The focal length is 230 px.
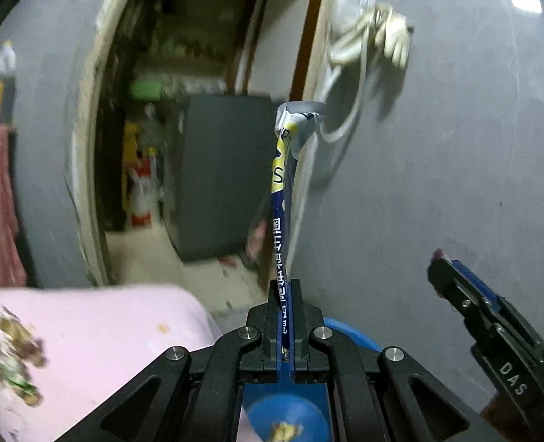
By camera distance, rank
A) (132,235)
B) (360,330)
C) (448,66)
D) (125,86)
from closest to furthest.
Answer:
(448,66), (360,330), (125,86), (132,235)

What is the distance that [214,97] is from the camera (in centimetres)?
87.4

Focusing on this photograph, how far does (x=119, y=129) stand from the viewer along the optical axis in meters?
1.07

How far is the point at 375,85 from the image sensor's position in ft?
2.04

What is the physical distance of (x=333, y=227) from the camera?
848 mm

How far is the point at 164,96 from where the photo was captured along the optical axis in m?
1.36

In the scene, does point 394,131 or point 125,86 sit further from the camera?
point 125,86

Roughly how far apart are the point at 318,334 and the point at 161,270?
3.855 ft

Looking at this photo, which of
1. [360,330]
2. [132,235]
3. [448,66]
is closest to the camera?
[448,66]

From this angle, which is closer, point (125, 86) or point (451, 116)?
point (451, 116)

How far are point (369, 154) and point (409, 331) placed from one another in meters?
0.58

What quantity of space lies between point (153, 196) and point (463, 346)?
68.54 inches

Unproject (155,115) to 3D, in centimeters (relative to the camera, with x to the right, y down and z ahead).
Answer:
(-77.2, -69.4, 128.2)

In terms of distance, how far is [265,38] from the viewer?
50.94 inches

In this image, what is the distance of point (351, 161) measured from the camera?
2.479 ft

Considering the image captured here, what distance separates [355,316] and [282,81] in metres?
1.23

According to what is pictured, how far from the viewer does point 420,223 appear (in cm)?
54.8

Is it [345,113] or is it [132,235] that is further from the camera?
[132,235]

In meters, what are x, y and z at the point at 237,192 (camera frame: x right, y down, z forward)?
(-0.172, -0.139, 1.130)

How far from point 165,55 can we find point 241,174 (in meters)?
1.27

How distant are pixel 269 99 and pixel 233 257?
86.8cm

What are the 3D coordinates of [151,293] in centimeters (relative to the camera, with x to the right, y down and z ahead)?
(-16.2, 9.5, 27.0)

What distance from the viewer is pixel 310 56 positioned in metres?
0.68
